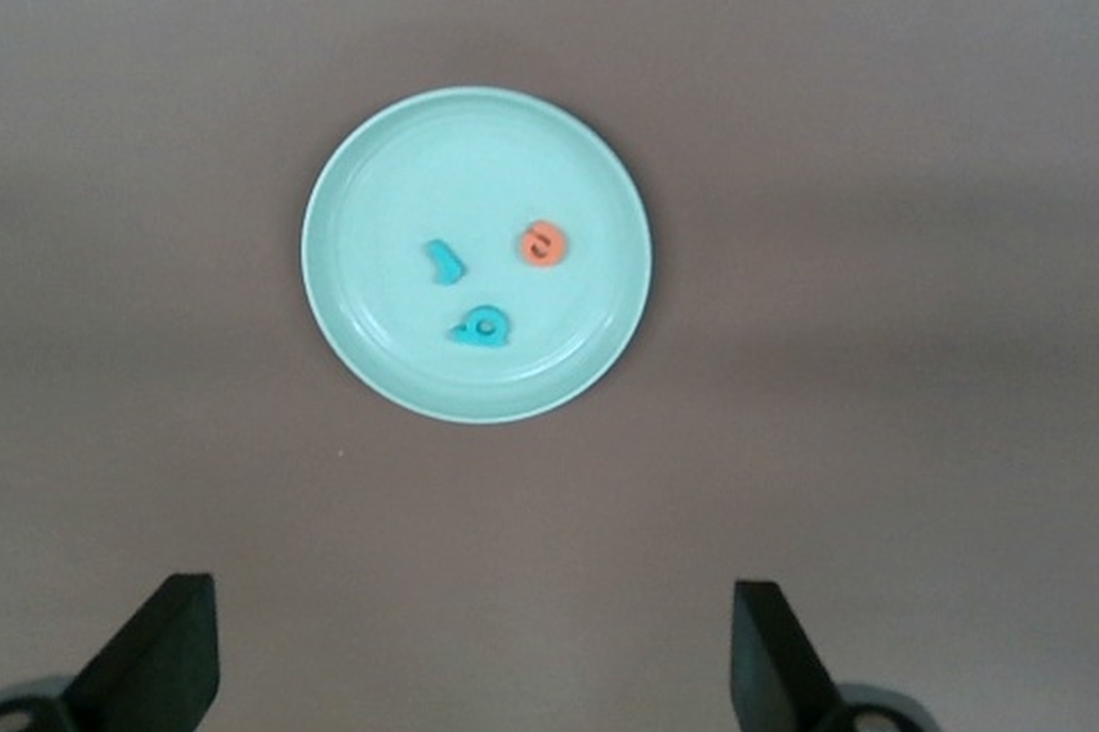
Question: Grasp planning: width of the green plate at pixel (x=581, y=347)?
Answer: Probably around 19.9cm.

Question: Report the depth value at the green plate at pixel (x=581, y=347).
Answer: Estimated at 52.7cm.

